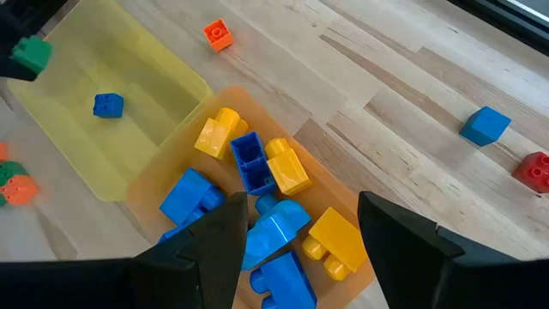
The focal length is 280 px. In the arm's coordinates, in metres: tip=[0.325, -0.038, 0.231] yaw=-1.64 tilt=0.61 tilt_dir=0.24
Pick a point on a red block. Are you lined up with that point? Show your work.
Red block: at (530, 172)
Where the gripper would land if lowered straight down: (329, 211)
Error right in the picture: about 0.211 m
Error up in the picture: about 0.040 m
Picture right, in the arm's axes = (cos(yaw), sin(yaw)) = (cos(-1.64), sin(-1.64)) = (-0.069, -0.998)
Picture up, in the arm's axes = (-sin(yaw), cos(yaw)) = (0.998, -0.069)
Move = error right * picture right + error up * picture up = 0.211 * (-0.069, -0.998) + 0.040 * (0.998, -0.069) = (0.025, -0.213) m
New position = tip + move = (0.325, -0.038) + (0.025, -0.213) = (0.350, -0.251) m
Length of the move = sqrt(0.025^2 + (-0.213)^2) = 0.214 m
Lined up (within 0.02 m)? 0.214 >= 0.02, so no
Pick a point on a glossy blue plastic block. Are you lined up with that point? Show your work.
Glossy blue plastic block: at (285, 218)
Where the gripper would land if lowered straight down: (329, 211)
Error right in the picture: about -0.046 m
Error up in the picture: about -0.008 m
Picture right, in the arm's axes = (cos(yaw), sin(yaw)) = (cos(-1.64), sin(-1.64)) = (-0.069, -0.998)
Picture up, in the arm's axes = (-sin(yaw), cos(yaw)) = (0.998, -0.069)
Move = error right * picture right + error up * picture up = -0.046 * (-0.069, -0.998) + (-0.008) * (0.998, -0.069) = (-0.005, 0.046) m
New position = tip + move = (0.325, -0.038) + (-0.005, 0.046) = (0.320, 0.008) m
Length of the move = sqrt((-0.005)^2 + 0.046^2) = 0.046 m
Lined up (within 0.02 m)? 0.046 >= 0.02, so no
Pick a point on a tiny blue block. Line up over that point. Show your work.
Tiny blue block: at (109, 101)
Where the gripper would land if lowered straight down: (329, 211)
Error right in the picture: about -0.308 m
Error up in the picture: about 0.155 m
Picture right, in the arm's axes = (cos(yaw), sin(yaw)) = (cos(-1.64), sin(-1.64)) = (-0.069, -0.998)
Picture up, in the arm's axes = (-sin(yaw), cos(yaw)) = (0.998, -0.069)
Move = error right * picture right + error up * picture up = -0.308 * (-0.069, -0.998) + 0.155 * (0.998, -0.069) = (0.176, 0.297) m
New position = tip + move = (0.325, -0.038) + (0.176, 0.297) = (0.501, 0.259) m
Length of the move = sqrt(0.176^2 + 0.297^2) = 0.345 m
Lined up before the move (within 0.02 m)? 0.345 >= 0.02, so no
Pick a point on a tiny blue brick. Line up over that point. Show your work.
Tiny blue brick: at (485, 127)
Where the gripper would land if lowered straight down: (329, 211)
Error right in the picture: about 0.168 m
Error up in the picture: about 0.088 m
Picture right, in the arm's axes = (cos(yaw), sin(yaw)) = (cos(-1.64), sin(-1.64)) = (-0.069, -0.998)
Picture up, in the arm's axes = (-sin(yaw), cos(yaw)) = (0.998, -0.069)
Move = error right * picture right + error up * picture up = 0.168 * (-0.069, -0.998) + 0.088 * (0.998, -0.069) = (0.076, -0.174) m
New position = tip + move = (0.325, -0.038) + (0.076, -0.174) = (0.401, -0.212) m
Length of the move = sqrt(0.076^2 + (-0.174)^2) = 0.190 m
Lined up before the move (within 0.02 m)? 0.190 >= 0.02, so no
